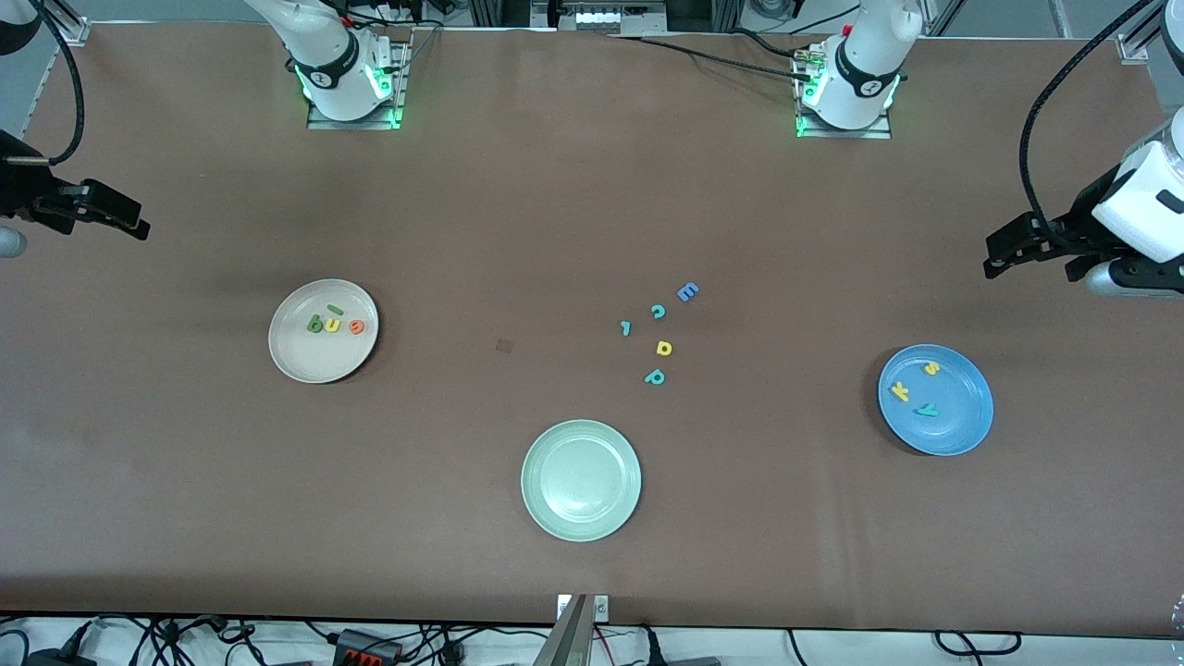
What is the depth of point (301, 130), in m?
1.26
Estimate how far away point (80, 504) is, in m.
1.02
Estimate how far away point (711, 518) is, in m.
1.01
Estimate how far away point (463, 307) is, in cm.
113.8
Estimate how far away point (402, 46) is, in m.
1.33
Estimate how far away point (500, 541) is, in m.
1.00
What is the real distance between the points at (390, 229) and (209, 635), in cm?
75.0
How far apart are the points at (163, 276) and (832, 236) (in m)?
1.30
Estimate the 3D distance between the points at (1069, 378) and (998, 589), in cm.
40.5
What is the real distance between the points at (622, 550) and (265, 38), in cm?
131.2
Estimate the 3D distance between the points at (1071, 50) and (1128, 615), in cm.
114.9
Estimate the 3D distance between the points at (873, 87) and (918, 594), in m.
0.92
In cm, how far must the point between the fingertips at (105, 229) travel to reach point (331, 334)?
42.4
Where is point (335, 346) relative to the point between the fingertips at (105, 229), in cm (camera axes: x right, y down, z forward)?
10.7, 14.7, 38.8
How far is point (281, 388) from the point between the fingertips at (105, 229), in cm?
43.0
